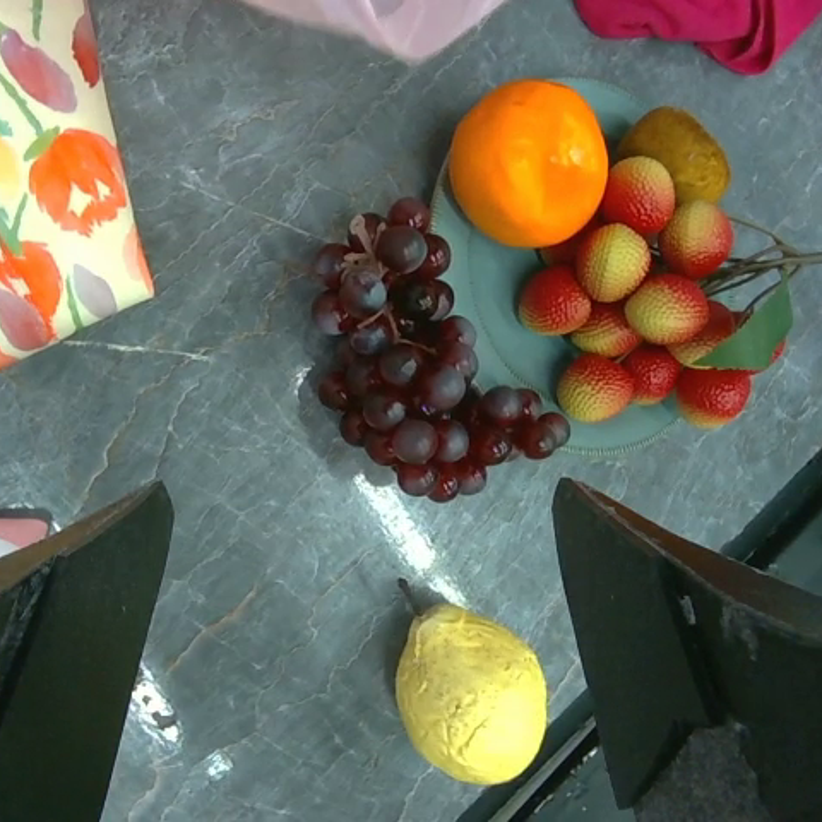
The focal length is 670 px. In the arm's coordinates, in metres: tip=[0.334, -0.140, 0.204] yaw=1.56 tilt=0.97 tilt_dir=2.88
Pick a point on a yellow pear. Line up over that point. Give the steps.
Yellow pear: at (470, 680)
Going straight down, the gripper lands at: (233, 467)
Error right in the image ≈ 0.103 m
Error up in the image ≈ -0.101 m
Image right, in the arm's axes = (cos(yaw), sin(yaw)) = (cos(1.56), sin(1.56)) = (0.011, 1.000)
Image up, in the arm's axes = (-sin(yaw), cos(yaw)) = (-1.000, 0.011)
Move = error right * image right + error up * image up = 0.103 * (0.011, 1.000) + (-0.101) * (-1.000, 0.011) = (0.102, 0.102) m
Goal = tip + move = (0.334, -0.140) + (0.102, 0.102) = (0.436, -0.038) m
Length of the move = sqrt(0.102^2 + 0.102^2) = 0.144 m
Lined up already (within 0.02 m)? 0.144 >= 0.02, so no
